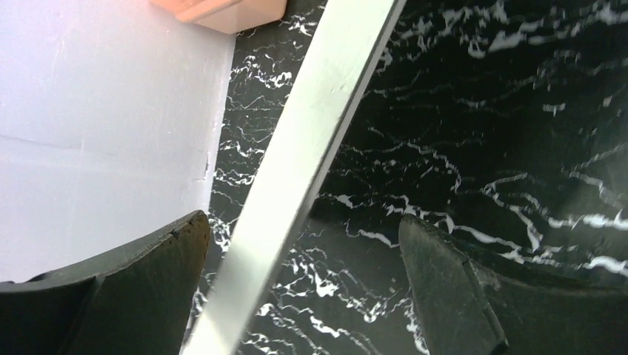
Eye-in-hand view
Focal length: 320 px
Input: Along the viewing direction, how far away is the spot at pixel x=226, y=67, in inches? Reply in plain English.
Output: Along the camera's viewing axis, the spot at pixel x=226, y=67 is 27 in out.
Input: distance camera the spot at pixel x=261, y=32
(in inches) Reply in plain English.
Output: From the lens, the spot at pixel x=261, y=32 is about 24 in away.
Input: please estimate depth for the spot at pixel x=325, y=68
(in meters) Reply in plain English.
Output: Along the camera's viewing axis, the spot at pixel x=325, y=68 is 0.11 m out.
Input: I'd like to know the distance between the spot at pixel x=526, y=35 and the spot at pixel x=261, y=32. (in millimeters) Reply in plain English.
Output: The actual distance between the spot at pixel x=526, y=35 and the spot at pixel x=261, y=32 is close to 453 mm.
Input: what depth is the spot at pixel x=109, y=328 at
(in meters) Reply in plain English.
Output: The estimated depth of the spot at pixel x=109, y=328 from the camera is 0.08 m.
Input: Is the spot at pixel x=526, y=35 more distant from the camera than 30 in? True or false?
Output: false
